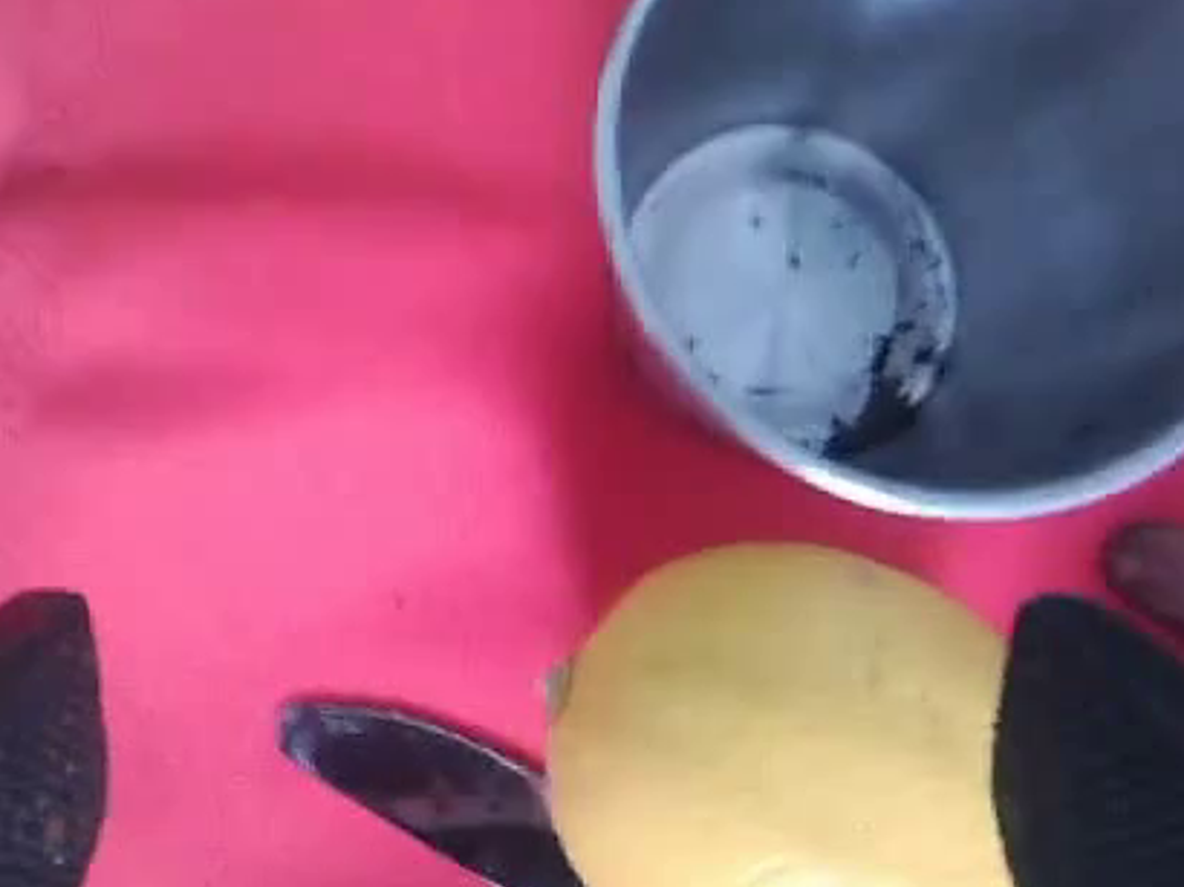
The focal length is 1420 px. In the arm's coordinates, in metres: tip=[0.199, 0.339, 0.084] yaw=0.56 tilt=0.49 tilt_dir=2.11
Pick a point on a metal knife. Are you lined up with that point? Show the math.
Metal knife: pixel (423, 775)
Where the gripper would land: (534, 608)
Gap right in the picture ≈ -0.016 m
Gap up in the picture ≈ -0.023 m
Picture right, in the arm's axes = (cos(yaw), sin(yaw)) = (cos(0.56), sin(0.56)) = (0.847, 0.531)
Picture up, in the arm's axes = (-sin(yaw), cos(yaw)) = (-0.531, 0.847)
Move = gap right × picture right + gap up × picture up = -0.016 × (0.847, 0.531) + (-0.023) × (-0.531, 0.847) = (-0.001, -0.028) m
New position = tip + move = (0.199, 0.339) + (-0.001, -0.028) = (0.198, 0.311) m
Length of the move = √((-0.001)² + (-0.028)²) = 0.028 m
Lined up (within 0.02 m)? 0.028 ≥ 0.02, so no
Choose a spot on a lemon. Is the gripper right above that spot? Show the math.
Lemon: pixel (784, 775)
Where the gripper would land: (534, 608)
Gap right in the picture ≈ 0.028 m
Gap up in the picture ≈ -0.014 m
Picture right, in the arm's axes = (cos(yaw), sin(yaw)) = (cos(0.56), sin(0.56)) = (0.847, 0.531)
Picture up, in the arm's axes = (-sin(yaw), cos(yaw)) = (-0.531, 0.847)
Move = gap right × picture right + gap up × picture up = 0.028 × (0.847, 0.531) + (-0.014) × (-0.531, 0.847) = (0.031, 0.003) m
New position = tip + move = (0.199, 0.339) + (0.031, 0.003) = (0.230, 0.342) m
Length of the move = √(0.031² + 0.003²) = 0.031 m
Lined up (within 0.02 m)? 0.031 ≥ 0.02, so no
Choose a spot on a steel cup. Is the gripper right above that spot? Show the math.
Steel cup: pixel (957, 154)
Where the gripper would land: (534, 608)
Gap right in the picture ≈ 0.063 m
Gap up in the picture ≈ 0.069 m
Picture right, in the arm's axes = (cos(yaw), sin(yaw)) = (cos(0.56), sin(0.56)) = (0.847, 0.531)
Picture up, in the arm's axes = (-sin(yaw), cos(yaw)) = (-0.531, 0.847)
Move = gap right × picture right + gap up × picture up = 0.063 × (0.847, 0.531) + 0.069 × (-0.531, 0.847) = (0.017, 0.092) m
New position = tip + move = (0.199, 0.339) + (0.017, 0.092) = (0.216, 0.431) m
Length of the move = √(0.017² + 0.092²) = 0.094 m
Lined up (within 0.02 m)? 0.094 ≥ 0.02, so no
